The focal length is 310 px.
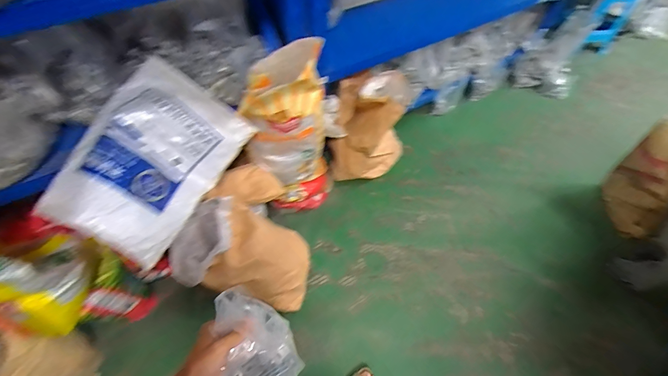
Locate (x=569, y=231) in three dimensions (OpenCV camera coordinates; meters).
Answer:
(1.125, 0.210, 1.477)

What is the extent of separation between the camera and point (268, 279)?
3.737 ft

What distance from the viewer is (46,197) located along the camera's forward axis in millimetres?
910

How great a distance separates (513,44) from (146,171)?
2.326m

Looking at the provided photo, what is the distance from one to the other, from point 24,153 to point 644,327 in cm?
229.5

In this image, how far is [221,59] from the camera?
108.2 centimetres

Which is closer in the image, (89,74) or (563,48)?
(89,74)

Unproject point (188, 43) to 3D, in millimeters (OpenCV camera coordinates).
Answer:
(-500, -493, 1059)

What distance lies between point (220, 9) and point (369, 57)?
665 mm

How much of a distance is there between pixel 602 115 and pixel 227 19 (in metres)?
2.237

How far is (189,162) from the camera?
1041 mm

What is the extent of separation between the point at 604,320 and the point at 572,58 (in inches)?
75.83

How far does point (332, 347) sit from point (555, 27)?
8.032 feet

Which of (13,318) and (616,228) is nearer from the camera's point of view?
(13,318)

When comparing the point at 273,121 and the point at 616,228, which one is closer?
the point at 273,121

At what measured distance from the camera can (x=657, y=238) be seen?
57.57 inches

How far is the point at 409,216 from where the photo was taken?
5.047 ft

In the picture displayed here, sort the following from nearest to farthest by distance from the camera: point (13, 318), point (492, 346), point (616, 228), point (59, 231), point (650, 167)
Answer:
point (13, 318) < point (59, 231) < point (492, 346) < point (650, 167) < point (616, 228)

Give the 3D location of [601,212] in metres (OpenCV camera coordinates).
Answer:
(1.427, 0.130, 1.646)

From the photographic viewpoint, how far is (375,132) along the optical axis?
1326mm

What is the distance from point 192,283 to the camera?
3.383 ft

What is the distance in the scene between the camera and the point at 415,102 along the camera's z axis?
188.0 cm

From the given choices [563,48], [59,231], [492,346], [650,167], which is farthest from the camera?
[563,48]
